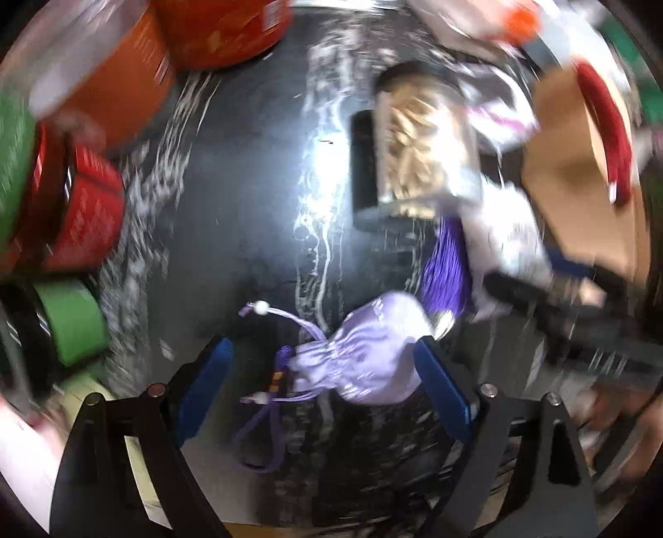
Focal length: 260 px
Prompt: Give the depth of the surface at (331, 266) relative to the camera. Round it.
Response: Around 14 centimetres.

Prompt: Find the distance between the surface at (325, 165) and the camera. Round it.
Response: Around 14 centimetres.

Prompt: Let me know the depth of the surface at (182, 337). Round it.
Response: Around 13 centimetres.

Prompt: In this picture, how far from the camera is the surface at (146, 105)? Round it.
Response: Around 10 centimetres.

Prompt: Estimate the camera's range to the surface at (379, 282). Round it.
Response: Around 15 centimetres.

